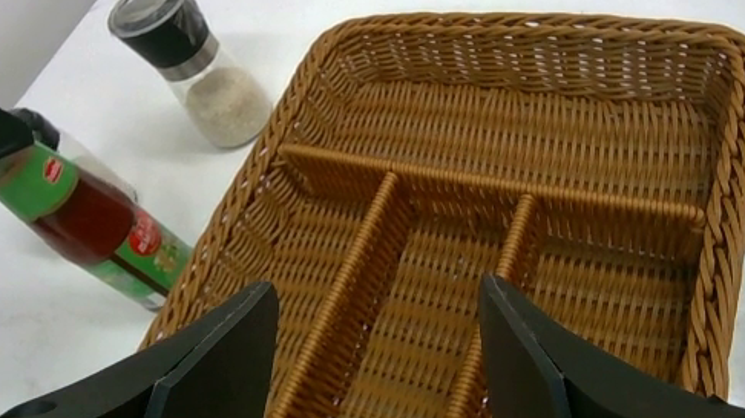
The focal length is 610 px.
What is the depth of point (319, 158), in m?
0.384
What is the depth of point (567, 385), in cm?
8.1
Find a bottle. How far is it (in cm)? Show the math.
Pixel: (92, 224)
Endpoints: (60, 253), (104, 183)
Size in the image = sqrt((104 - 60)^2 + (253 - 183)^2) = 83 px
Actual size ≈ 4.9 cm
Distance from the camera = focal length * actual size / size in the image = 610 * 4.9 / 83 = 36.0 cm
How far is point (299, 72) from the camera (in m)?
0.432
